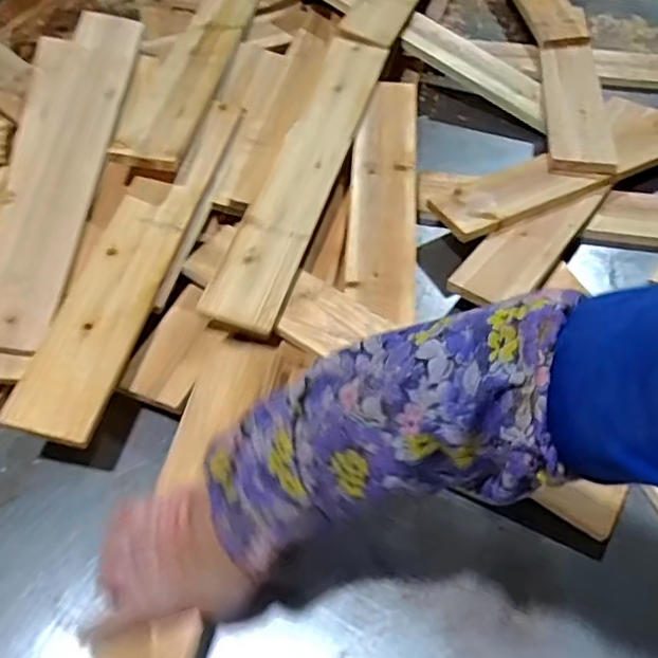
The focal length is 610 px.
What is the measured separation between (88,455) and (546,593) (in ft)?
1.442

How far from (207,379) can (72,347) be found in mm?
133

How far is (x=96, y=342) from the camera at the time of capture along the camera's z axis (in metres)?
0.588

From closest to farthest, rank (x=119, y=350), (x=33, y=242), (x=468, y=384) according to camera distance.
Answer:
1. (x=468, y=384)
2. (x=119, y=350)
3. (x=33, y=242)

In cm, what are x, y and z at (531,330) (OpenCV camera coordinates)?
(9.4, 0.1, 28.2)

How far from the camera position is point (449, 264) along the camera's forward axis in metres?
0.743

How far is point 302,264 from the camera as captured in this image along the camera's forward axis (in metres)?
0.673

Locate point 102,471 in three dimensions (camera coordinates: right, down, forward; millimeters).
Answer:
(-218, 137, 586)

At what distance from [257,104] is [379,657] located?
66.5cm

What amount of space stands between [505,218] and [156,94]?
0.452 meters

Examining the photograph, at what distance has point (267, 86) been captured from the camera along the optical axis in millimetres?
844

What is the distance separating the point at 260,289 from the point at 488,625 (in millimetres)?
371

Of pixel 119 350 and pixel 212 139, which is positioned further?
pixel 212 139

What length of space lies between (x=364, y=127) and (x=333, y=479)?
0.539m

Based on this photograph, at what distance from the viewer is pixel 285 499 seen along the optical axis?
39.6 centimetres

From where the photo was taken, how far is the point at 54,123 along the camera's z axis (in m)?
0.710

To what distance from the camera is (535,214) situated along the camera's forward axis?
0.713 metres

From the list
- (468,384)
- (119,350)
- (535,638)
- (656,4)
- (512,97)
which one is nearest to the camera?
(468,384)

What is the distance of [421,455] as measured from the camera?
33.5cm

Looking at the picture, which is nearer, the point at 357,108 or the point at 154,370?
the point at 154,370

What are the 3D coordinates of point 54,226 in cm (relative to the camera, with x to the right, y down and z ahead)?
(-29.5, -11.0, 65.4)

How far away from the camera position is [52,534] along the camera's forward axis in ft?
1.815

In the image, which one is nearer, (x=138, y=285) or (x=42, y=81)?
(x=138, y=285)
